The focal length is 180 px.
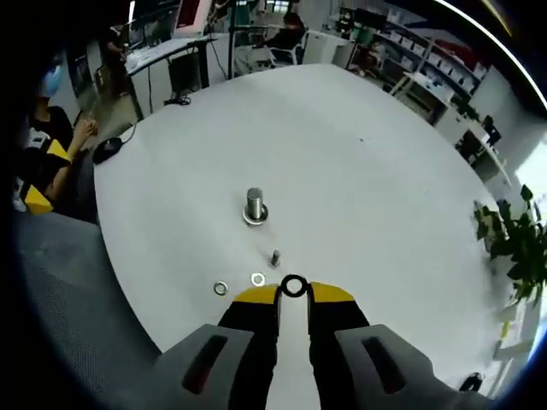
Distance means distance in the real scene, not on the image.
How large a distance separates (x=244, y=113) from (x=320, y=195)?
281 mm

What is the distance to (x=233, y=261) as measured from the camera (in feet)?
0.754

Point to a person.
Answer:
(43, 145)

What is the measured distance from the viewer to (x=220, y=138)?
34.3cm

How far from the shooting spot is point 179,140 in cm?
32.8

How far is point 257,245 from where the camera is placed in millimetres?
247

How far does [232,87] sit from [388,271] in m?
0.636

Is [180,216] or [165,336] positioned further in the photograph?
[180,216]

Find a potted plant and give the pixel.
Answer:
(513, 239)

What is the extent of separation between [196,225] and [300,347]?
228mm

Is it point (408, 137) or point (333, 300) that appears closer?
point (333, 300)

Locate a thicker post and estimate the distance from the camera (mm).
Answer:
(255, 205), 220 mm

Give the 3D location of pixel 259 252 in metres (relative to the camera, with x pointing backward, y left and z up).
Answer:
(-0.242, 0.039, -0.068)

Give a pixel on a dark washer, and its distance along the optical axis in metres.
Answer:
[295,286], 0.223 metres

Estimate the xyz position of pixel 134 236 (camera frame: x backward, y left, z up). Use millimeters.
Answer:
(-214, 252, -54)

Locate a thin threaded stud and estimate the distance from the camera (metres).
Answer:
(275, 257), 0.204 metres

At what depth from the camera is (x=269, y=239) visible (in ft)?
0.833

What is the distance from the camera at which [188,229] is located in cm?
24.0

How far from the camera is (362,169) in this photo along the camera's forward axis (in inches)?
14.02

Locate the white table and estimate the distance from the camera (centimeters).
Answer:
[360,172], 35.1 centimeters

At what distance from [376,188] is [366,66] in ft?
14.919

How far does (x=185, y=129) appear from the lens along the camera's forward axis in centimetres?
34.8

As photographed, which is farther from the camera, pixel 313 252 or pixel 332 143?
pixel 332 143
